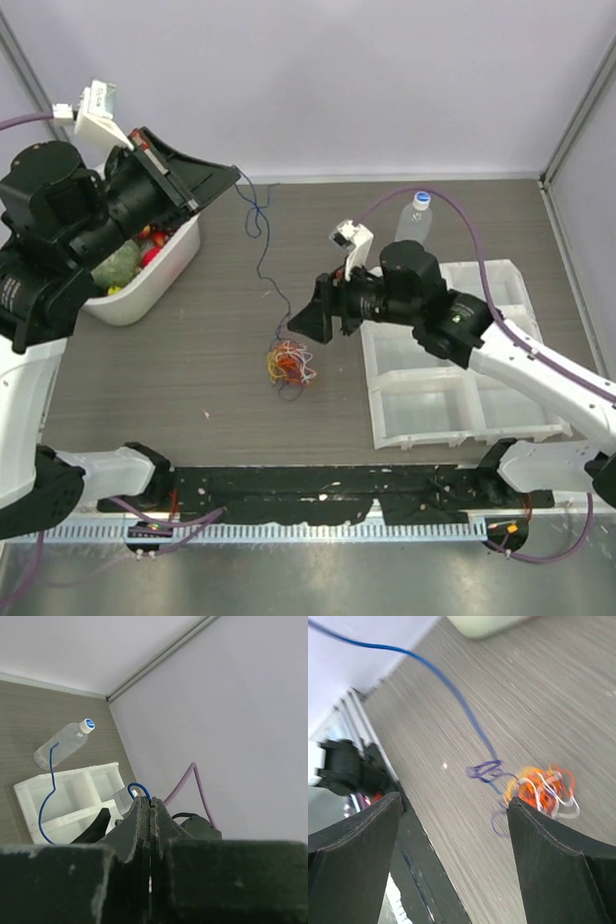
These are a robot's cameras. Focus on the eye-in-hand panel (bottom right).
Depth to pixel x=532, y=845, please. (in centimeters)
10.0 centimeters.

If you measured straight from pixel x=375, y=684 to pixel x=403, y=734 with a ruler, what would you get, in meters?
0.239 meters.

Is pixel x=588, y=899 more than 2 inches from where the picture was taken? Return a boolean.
True

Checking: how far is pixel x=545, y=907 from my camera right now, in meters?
0.087 meters.

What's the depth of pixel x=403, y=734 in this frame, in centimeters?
54.5 centimeters.

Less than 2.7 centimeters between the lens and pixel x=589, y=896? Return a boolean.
False

